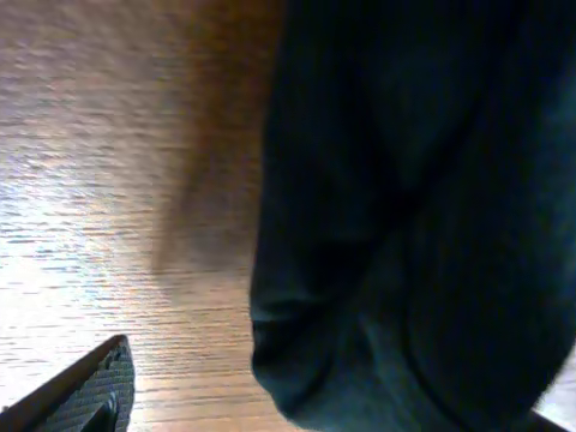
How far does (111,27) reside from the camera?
63mm

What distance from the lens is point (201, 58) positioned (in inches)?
2.67

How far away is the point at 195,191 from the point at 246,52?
3.1cm

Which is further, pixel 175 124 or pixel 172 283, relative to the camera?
pixel 172 283

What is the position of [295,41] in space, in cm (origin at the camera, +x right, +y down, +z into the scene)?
(0.1, -2.9, 6.5)

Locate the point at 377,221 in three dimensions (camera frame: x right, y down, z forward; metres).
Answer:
(0.016, 0.001, 0.072)

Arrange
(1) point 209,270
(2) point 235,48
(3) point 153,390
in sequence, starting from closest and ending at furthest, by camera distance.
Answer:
(2) point 235,48, (1) point 209,270, (3) point 153,390

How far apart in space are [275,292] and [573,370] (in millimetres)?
125

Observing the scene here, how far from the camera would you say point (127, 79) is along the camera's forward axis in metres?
0.069

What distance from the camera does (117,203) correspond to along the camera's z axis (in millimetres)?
84

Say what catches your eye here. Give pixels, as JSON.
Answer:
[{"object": "shirt", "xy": [436, 216]}]

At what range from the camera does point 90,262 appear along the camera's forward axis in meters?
0.093

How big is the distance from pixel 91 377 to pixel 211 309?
3.8cm

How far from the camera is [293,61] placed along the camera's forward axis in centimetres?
6.6

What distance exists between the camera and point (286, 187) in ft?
0.241

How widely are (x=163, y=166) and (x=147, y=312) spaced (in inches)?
1.84

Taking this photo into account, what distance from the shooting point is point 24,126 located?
7.2 centimetres

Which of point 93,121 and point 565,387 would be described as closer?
point 93,121
